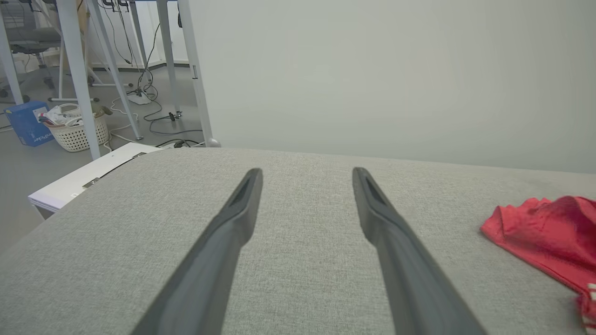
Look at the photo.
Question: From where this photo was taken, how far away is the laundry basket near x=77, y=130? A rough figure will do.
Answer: 102 centimeters.

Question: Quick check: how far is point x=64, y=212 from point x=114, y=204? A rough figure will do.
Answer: 7 centimeters.

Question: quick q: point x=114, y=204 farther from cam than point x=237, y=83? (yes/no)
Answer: No.

